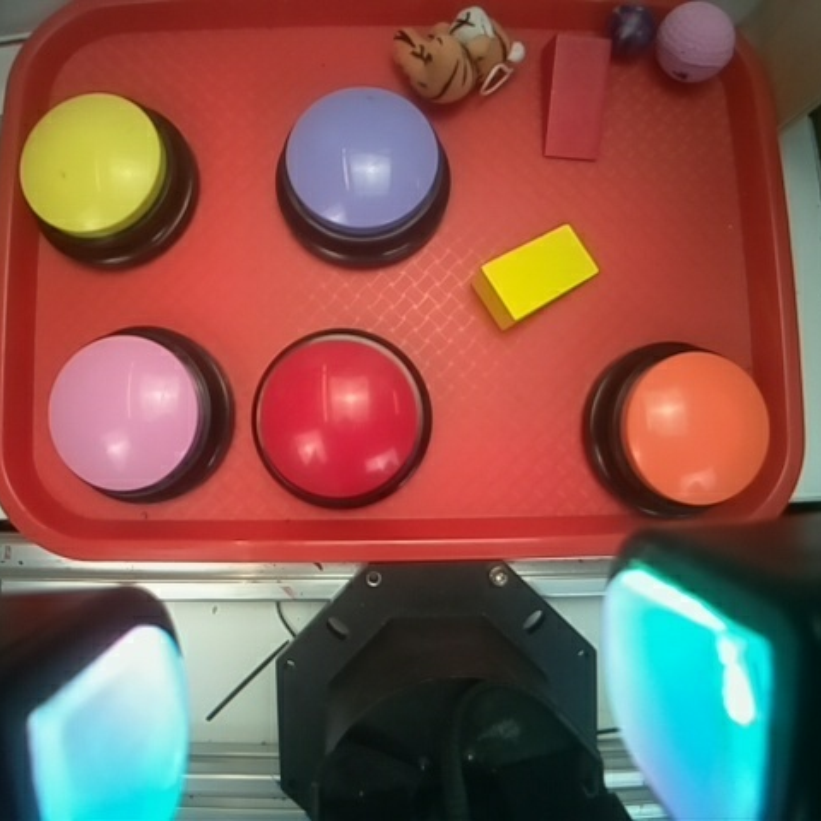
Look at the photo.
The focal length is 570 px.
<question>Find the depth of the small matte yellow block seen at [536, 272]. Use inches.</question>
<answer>10.7</answer>
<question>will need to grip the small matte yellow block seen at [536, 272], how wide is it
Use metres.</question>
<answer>0.031</answer>
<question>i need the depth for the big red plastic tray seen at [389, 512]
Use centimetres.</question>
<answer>28.2</answer>
